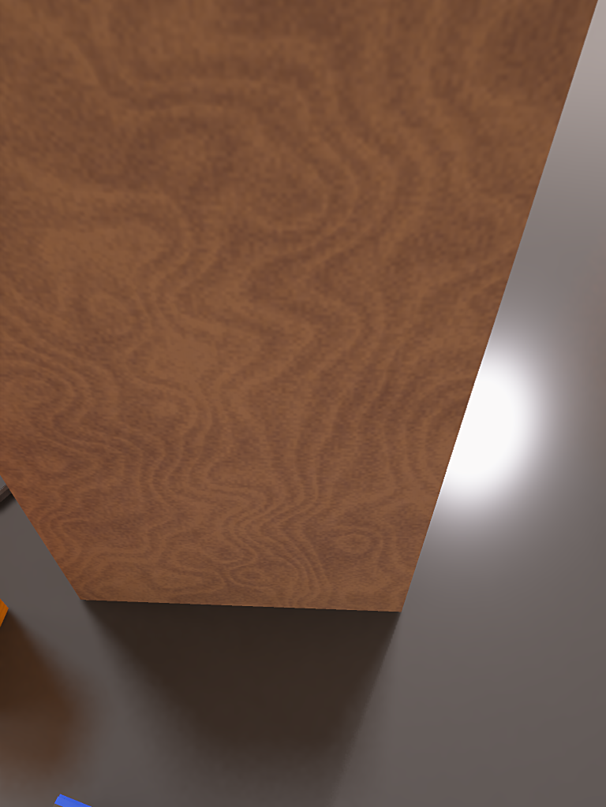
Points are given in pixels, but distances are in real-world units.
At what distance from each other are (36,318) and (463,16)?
133mm

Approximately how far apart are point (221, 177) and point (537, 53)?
71mm

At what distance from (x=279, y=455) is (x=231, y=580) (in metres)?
0.109

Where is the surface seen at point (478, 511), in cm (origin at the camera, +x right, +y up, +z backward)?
(10.7, -6.6, -35.9)

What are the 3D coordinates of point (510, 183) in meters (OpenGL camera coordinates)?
(0.048, 0.051, -0.137)

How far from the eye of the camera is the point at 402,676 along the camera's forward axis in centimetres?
29.5

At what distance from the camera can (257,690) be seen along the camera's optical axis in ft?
0.950

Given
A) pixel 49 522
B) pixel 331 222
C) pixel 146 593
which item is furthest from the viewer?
pixel 146 593

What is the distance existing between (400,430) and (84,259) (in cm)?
11.4

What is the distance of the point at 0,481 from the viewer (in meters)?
0.361

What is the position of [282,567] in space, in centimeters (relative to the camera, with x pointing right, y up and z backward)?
(-1.0, -7.8, -28.3)

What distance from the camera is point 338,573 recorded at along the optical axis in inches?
11.25

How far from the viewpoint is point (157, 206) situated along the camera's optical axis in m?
0.144

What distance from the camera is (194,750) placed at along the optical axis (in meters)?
0.272

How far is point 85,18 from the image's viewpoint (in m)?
0.115

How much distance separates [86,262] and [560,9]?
12.1 centimetres

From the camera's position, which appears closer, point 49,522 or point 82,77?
point 82,77

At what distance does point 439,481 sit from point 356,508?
37 mm

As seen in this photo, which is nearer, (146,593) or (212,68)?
(212,68)

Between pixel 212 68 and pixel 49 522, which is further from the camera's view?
pixel 49 522

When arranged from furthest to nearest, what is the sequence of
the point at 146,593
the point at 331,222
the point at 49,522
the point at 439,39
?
the point at 146,593, the point at 49,522, the point at 331,222, the point at 439,39

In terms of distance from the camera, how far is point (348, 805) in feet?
0.848

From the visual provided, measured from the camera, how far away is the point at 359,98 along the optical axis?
124 millimetres
